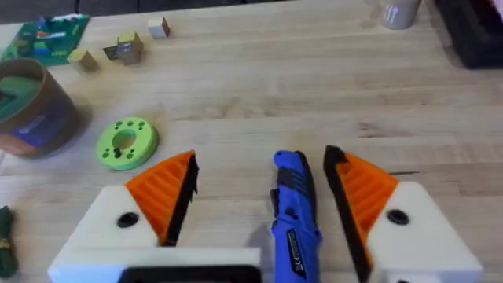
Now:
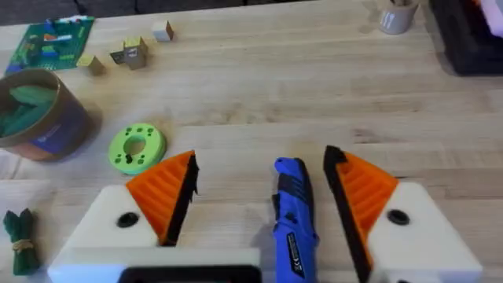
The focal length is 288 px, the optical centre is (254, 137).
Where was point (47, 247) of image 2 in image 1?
[25, 247]
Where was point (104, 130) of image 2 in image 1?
[94, 125]
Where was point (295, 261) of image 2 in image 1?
[296, 260]
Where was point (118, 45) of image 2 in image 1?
[112, 41]
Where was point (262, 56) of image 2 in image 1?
[261, 51]
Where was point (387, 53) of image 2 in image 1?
[391, 47]
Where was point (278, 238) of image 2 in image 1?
[277, 236]
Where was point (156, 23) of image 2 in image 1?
[152, 19]
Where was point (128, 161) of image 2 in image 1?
[116, 155]
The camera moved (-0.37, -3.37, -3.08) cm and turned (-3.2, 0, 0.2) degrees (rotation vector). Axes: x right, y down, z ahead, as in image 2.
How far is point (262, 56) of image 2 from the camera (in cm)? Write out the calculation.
In image 1: (261, 51)
Lens distortion: small
Corrected for the turn = (261, 51) rotated by (3.2, 0, -0.2) degrees = (261, 33)
Disparity in y = 33 - 56 = -23 px
Pixels from centre = 33 - 137 = -104 px
Depth = (focal length * move down - pixels from centre * move ahead) / disparity = (288 * (-3.37) - (-104) * (-3.08)) / (-23) = (-970.56 - 320.32) / (-23) = -1290.88 / (-23) = 56.1 cm
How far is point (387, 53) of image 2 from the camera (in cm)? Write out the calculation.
In image 1: (391, 47)
Lens distortion: small
Corrected for the turn = (391, 47) rotated by (3.2, 0, -0.2) degrees = (393, 29)
Disparity in y = 29 - 53 = -24 px
Pixels from centre = 29 - 137 = -108 px
Depth = (focal length * move down - pixels from centre * move ahead) / disparity = (288 * (-3.37) - (-108) * (-3.08)) / (-24) = (-970.56 - 332.64) / (-24) = -1303.2 / (-24) = 54.3 cm
